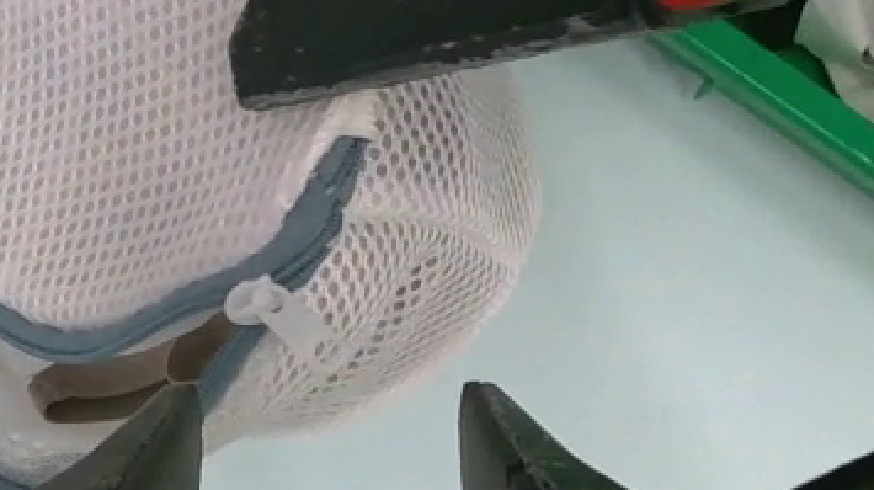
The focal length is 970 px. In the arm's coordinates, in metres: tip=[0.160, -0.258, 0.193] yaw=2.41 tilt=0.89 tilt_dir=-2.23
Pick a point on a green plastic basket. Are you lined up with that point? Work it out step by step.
Green plastic basket: pixel (771, 87)
Where the gripper would land if lowered vertically: (342, 369)
Offset right in the image ≈ 0.109 m
Offset up in the image ≈ 0.068 m
Image right, in the arm's axes = (cos(yaw), sin(yaw)) = (cos(2.41), sin(2.41)) = (-0.744, 0.668)
Image up, in the arm's axes = (-sin(yaw), cos(yaw)) = (-0.668, -0.744)
Move = offset right × image right + offset up × image up = 0.109 × (-0.744, 0.668) + 0.068 × (-0.668, -0.744) = (-0.127, 0.022) m
Goal = tip + move = (0.160, -0.258) + (-0.127, 0.022) = (0.033, -0.236) m
Distance to move = √((-0.127)² + 0.022²) = 0.129 m
Lined up (within 0.02 m)? 0.129 ≥ 0.02, so no
